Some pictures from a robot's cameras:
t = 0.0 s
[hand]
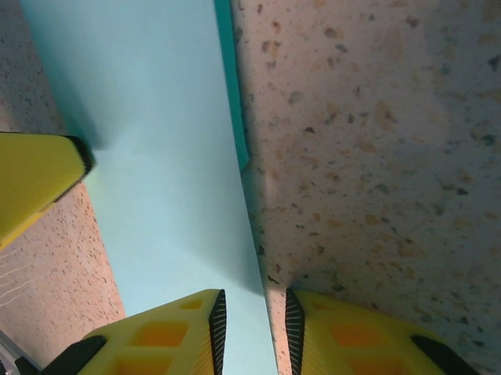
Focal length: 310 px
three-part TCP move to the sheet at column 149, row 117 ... 3.6cm left / 4.9cm up / 3.4cm forward
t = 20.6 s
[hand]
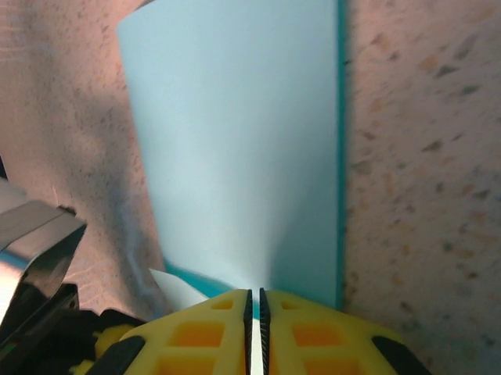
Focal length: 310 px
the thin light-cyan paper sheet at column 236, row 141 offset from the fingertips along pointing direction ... 2.1cm
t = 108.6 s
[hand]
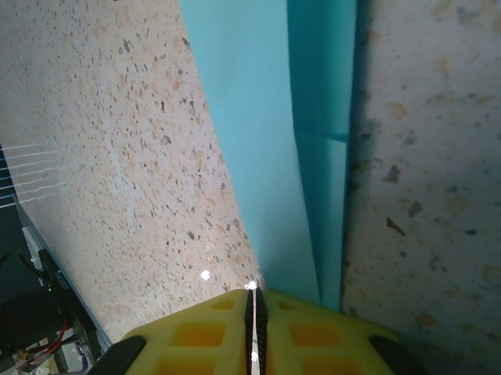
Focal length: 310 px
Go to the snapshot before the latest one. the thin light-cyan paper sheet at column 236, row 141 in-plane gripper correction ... 0.6cm left / 4.5cm up
